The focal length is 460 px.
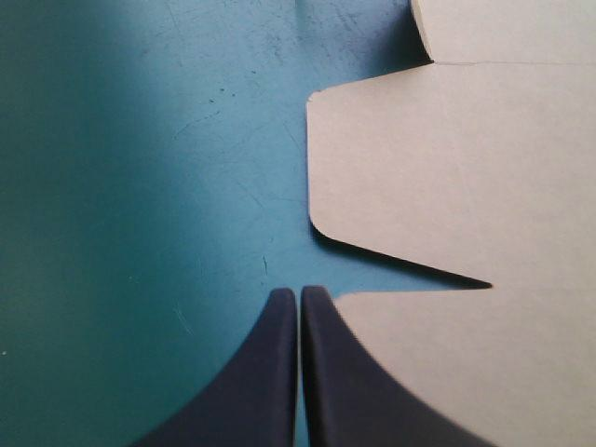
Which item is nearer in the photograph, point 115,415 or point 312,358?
point 312,358

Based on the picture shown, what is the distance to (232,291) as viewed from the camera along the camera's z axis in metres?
0.238

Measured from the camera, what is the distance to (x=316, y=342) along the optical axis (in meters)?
0.088

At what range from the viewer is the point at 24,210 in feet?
0.847

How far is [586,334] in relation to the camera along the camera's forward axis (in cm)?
22.6

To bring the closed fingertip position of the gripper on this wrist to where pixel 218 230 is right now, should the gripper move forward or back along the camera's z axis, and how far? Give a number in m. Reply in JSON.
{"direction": "forward", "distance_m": 0.133}

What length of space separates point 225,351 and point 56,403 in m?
0.077

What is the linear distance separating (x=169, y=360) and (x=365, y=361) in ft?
0.537

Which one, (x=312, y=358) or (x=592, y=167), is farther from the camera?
(x=592, y=167)

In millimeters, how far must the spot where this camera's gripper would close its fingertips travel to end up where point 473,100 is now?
236

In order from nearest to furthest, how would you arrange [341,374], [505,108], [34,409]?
1. [341,374]
2. [34,409]
3. [505,108]

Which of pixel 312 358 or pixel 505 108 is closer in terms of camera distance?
pixel 312 358

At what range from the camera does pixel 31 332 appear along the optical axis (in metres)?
0.224

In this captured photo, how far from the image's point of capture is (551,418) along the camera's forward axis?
0.670 feet

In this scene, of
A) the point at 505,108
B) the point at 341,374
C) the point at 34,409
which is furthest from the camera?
the point at 505,108

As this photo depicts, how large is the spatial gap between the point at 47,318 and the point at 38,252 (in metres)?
0.036

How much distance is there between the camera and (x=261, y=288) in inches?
9.23

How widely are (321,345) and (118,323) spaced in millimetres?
174

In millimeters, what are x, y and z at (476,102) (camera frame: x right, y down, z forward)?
(118, -64, 301)

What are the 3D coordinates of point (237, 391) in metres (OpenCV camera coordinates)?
(-0.009, 0.030, 0.072)

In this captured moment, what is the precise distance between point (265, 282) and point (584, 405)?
15.6 cm

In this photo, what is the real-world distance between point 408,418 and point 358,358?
2.0cm

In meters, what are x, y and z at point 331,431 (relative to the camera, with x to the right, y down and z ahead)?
(0.005, 0.030, 0.060)

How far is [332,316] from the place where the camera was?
0.324ft

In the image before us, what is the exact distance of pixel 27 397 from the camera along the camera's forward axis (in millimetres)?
209

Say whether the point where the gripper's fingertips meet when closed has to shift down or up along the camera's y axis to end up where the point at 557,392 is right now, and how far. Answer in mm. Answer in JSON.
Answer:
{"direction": "down", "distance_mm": 56}

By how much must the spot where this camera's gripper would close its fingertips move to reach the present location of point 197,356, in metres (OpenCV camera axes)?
(-0.048, 0.043, 0.101)
